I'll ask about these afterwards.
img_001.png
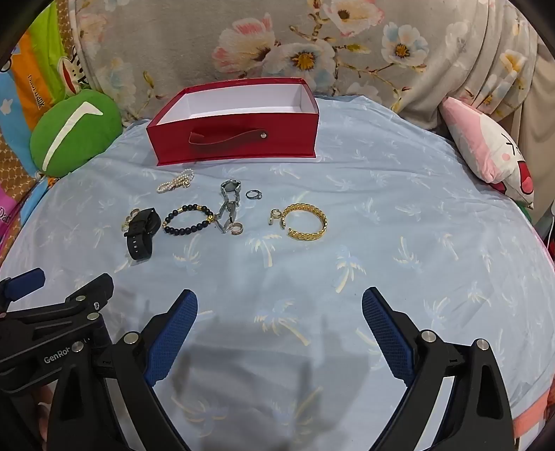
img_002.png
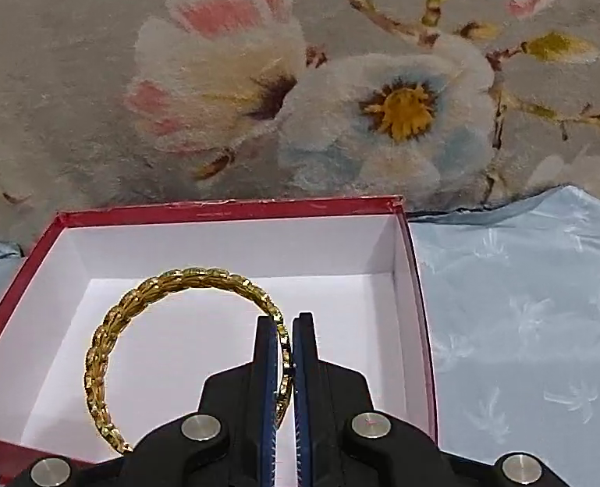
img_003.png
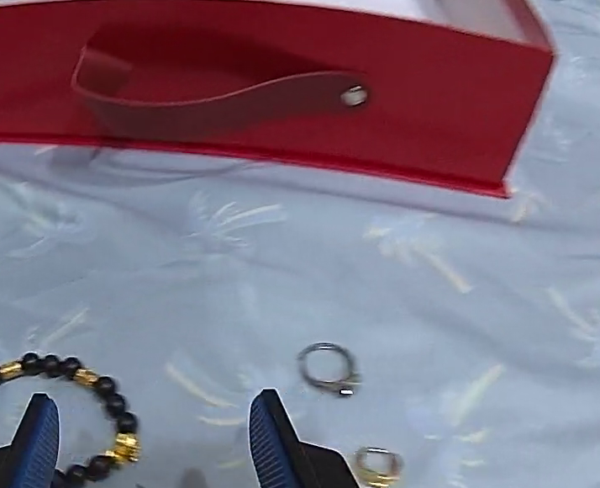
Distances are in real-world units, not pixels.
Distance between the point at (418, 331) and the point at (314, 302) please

A straight line from the point at (418, 331) to the point at (314, 302) would be 4.4 cm long.

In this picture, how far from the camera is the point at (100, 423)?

The depth of the point at (100, 423) is 15.8 cm.

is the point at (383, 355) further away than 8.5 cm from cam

Yes

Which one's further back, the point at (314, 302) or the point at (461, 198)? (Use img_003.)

Of the point at (314, 302) and the point at (461, 198), the camera is farther from the point at (461, 198).

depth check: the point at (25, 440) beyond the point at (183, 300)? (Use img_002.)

No

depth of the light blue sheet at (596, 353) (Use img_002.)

The estimated depth of the light blue sheet at (596, 353) from the camera is 36.6 cm.

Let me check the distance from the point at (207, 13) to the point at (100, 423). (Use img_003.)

Measured point to point, the point at (207, 13) and the point at (100, 423) are 17.6 cm apart.

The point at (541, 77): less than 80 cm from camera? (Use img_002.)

Yes

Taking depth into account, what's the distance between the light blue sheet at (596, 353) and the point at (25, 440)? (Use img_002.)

A straight line from the light blue sheet at (596, 353) to the point at (25, 440) would be 50.0 cm long.

